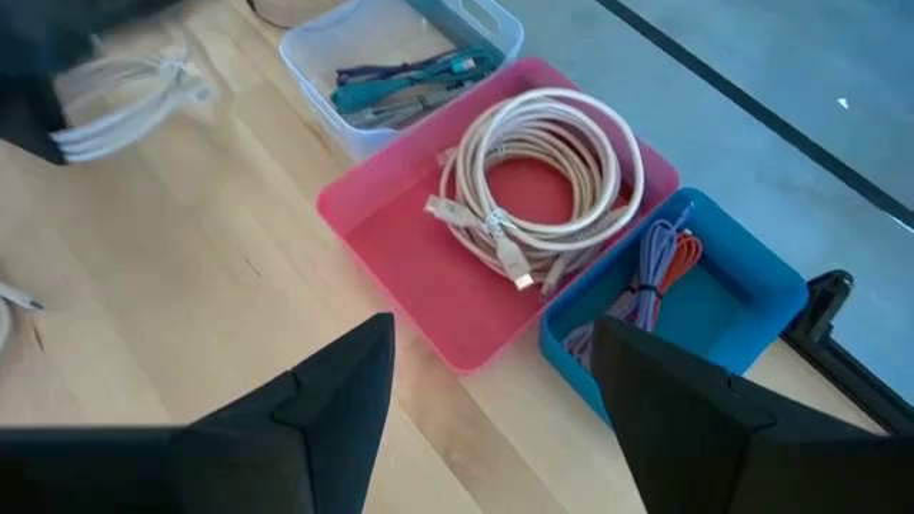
**By how much, and which way, is the pink bin near x=464, y=306 off to the side of the gripper?**
Left: 0.002 meters

**How far is the blue bin near x=734, y=300 beyond where the jaws currently end, along the gripper axis?**
0.276 meters

**What's the forward offset of the pink bin near x=464, y=306 from the fingertips along the tool axis?**
0.265 meters

